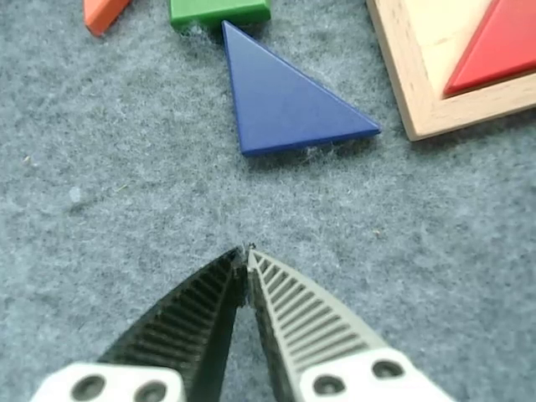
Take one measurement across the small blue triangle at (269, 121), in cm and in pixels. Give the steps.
Physical size ≈ 3.3 cm
Endpoints: (247, 155), (303, 74)
Apparent size = √((303 - 247)² + (155 - 74)²) = 98 px
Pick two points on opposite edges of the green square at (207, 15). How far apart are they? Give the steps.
Physical size ≈ 3.5 cm
Endpoints: (170, 15), (270, 15)
Apparent size = 270 - 170 = 100 px
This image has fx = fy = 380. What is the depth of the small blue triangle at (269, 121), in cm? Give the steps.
Distance from the camera = focal length · physical size / apparent size = 380 · 3.3 / 98 = 12.8 cm
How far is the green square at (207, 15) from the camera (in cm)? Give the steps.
Distance from the camera = focal length · physical size / apparent size = 380 · 3.5 / 100 = 13.3 cm
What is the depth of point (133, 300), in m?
0.138
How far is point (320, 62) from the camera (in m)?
0.136
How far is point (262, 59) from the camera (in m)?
0.128
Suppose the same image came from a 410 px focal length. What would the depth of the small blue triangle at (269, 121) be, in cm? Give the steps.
Distance from the camera = focal length · physical size / apparent size = 410 · 3.3 / 98 = 13.8 cm
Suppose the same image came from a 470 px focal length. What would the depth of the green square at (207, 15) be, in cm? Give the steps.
Distance from the camera = focal length · physical size / apparent size = 470 · 3.5 / 100 = 16.4 cm
